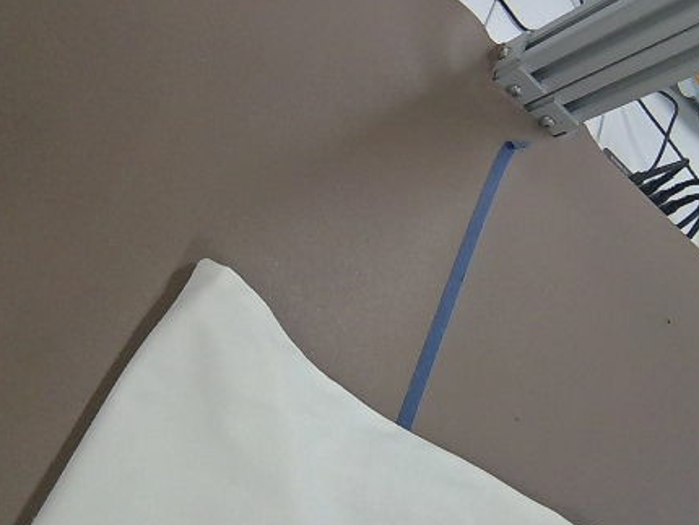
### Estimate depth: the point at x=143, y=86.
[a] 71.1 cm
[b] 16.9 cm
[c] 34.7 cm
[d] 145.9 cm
c

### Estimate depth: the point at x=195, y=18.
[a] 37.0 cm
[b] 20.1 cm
a

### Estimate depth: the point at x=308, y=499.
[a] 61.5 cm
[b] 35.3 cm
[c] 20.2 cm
b

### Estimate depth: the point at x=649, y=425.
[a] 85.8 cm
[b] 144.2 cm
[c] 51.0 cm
c

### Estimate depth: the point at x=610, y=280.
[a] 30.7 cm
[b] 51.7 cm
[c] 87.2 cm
b

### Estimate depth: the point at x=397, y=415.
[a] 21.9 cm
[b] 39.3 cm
b

